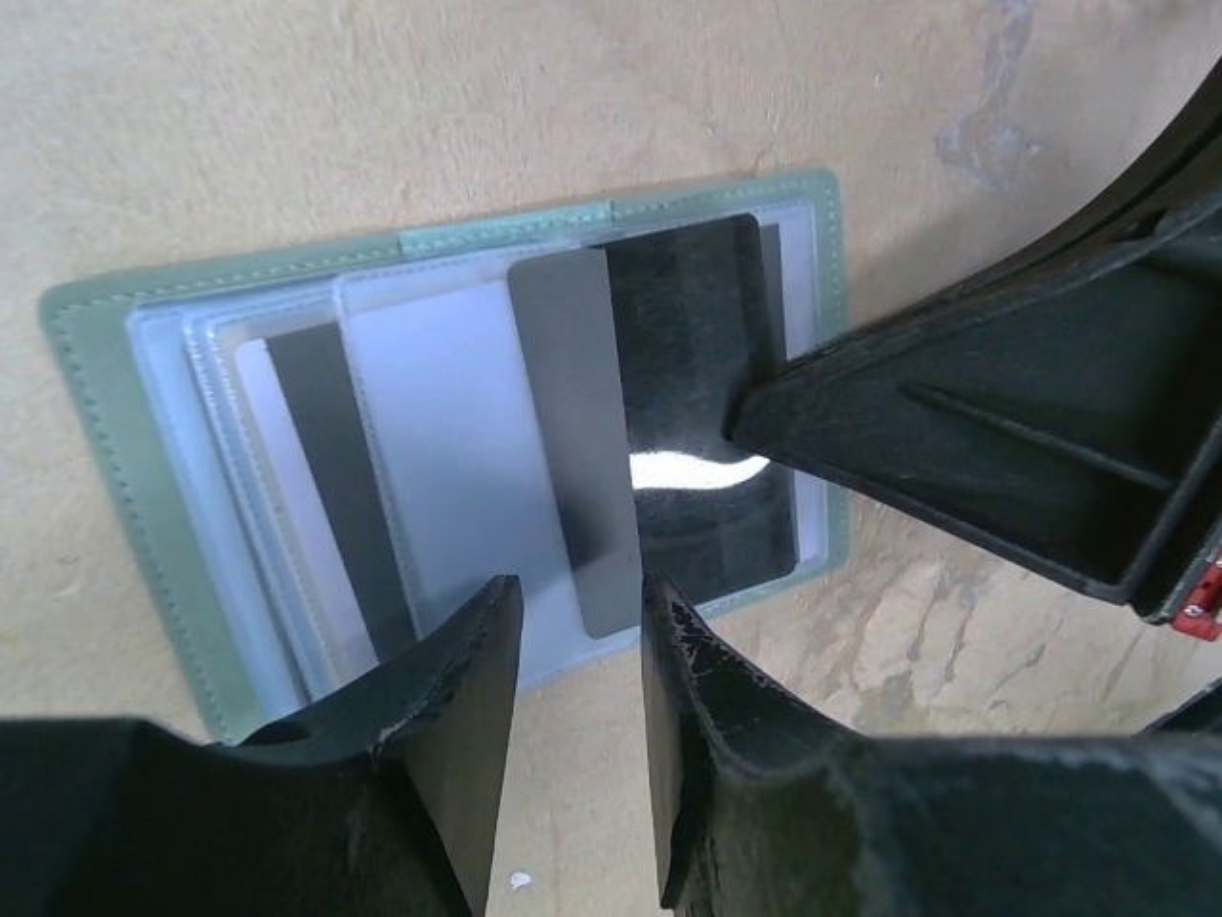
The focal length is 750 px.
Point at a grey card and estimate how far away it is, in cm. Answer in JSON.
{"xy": [558, 291], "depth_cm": 15.6}
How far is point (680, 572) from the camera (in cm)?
18.8
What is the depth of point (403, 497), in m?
0.15
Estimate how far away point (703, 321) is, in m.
0.17
